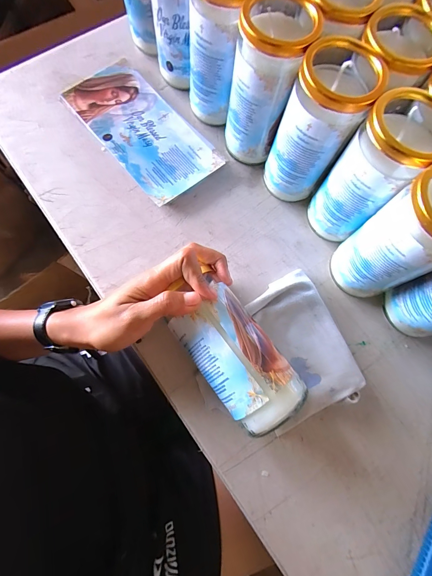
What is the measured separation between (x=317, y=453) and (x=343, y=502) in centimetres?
4.8

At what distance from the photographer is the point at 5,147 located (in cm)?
35.1

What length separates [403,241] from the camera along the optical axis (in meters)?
0.218

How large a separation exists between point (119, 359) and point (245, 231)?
0.278 m

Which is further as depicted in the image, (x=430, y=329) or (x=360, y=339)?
(x=360, y=339)

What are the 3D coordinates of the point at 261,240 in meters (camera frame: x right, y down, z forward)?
(0.054, -0.057, 0.336)

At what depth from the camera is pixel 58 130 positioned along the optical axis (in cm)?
36.1

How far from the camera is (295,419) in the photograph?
0.915ft

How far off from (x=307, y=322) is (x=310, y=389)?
0.220ft

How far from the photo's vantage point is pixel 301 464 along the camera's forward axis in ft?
0.894

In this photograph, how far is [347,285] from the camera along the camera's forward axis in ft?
0.996

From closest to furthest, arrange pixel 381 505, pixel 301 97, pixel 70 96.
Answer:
pixel 301 97 < pixel 381 505 < pixel 70 96

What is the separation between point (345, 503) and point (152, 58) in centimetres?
57.8

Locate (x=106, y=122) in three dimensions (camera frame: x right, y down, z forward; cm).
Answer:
(-13.9, -20.9, 35.7)

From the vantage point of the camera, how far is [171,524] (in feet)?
1.258

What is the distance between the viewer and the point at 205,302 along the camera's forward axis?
239 millimetres

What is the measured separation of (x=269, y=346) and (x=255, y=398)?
0.044m

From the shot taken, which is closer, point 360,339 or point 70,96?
point 360,339

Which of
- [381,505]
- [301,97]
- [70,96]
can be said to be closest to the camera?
[301,97]

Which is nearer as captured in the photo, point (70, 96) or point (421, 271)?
point (421, 271)

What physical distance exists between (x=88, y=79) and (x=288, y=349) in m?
0.422

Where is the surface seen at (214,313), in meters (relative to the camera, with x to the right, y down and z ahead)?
(-0.001, 0.021, 0.238)

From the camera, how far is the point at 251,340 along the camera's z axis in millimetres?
236
